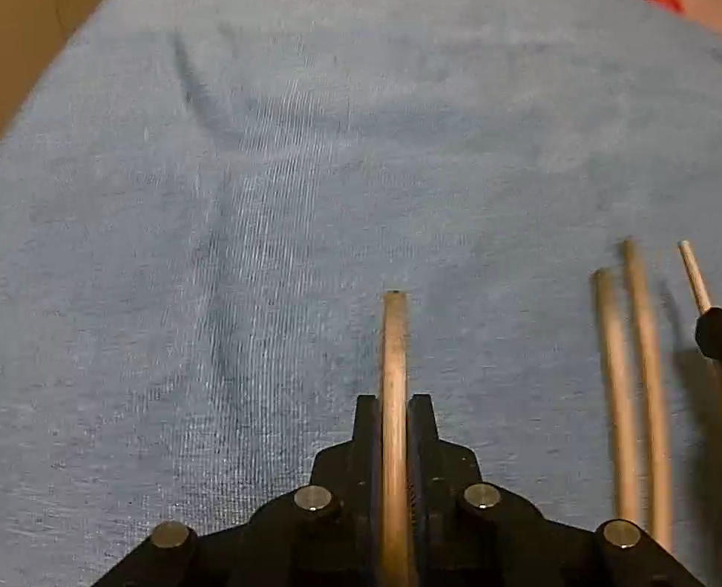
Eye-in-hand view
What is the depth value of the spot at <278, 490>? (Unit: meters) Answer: roughly 0.126 meters
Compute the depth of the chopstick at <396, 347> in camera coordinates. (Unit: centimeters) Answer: roughly 13.3 centimeters
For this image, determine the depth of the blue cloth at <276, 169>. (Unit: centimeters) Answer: roughly 18.2 centimeters
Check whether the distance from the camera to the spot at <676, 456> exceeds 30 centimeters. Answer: no
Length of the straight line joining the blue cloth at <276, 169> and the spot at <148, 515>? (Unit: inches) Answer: roughly 5.5 inches
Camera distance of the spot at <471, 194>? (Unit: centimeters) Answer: roughly 18.5 centimeters
